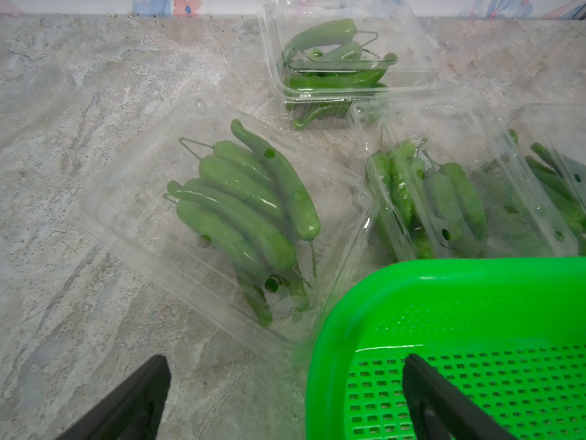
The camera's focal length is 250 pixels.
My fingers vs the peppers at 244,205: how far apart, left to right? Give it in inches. Looks like 1.2 inches to the left.
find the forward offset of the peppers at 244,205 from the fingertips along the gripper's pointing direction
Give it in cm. 10.7 centimeters or so.
